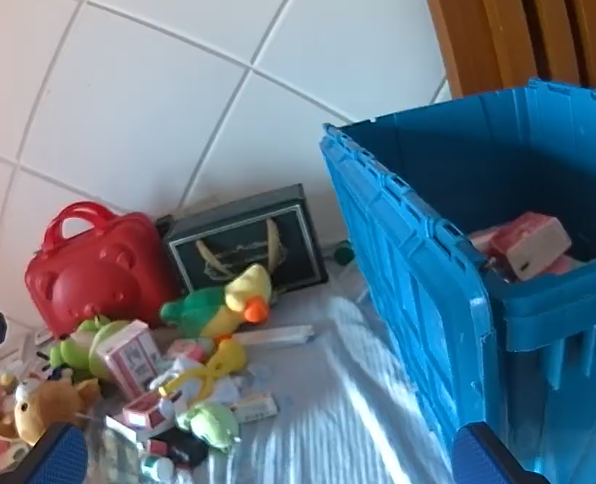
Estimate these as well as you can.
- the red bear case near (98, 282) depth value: 79 centimetres
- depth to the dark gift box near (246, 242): 83 centimetres
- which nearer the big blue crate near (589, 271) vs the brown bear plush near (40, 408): the big blue crate
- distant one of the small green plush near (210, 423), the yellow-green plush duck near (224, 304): the yellow-green plush duck
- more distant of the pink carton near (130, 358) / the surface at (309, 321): the surface at (309, 321)
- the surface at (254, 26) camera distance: 91 centimetres
